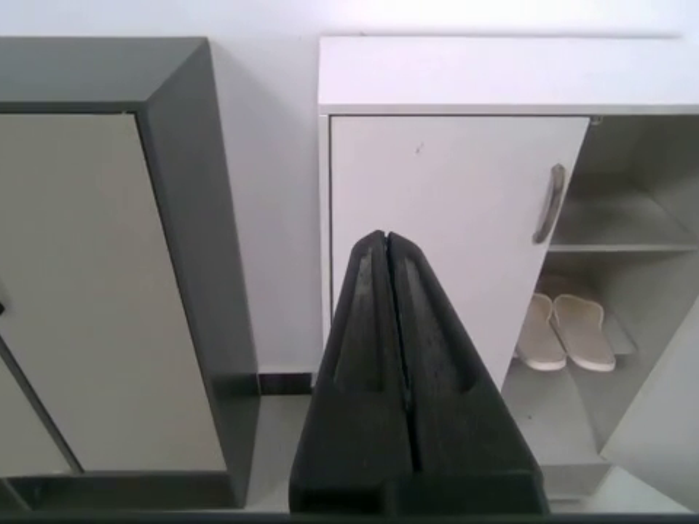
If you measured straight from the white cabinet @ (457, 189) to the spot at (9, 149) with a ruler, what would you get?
The vector from the white cabinet @ (457, 189) to the spot at (9, 149) has a length of 16.8 inches.
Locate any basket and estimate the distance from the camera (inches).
I can't spot any basket.
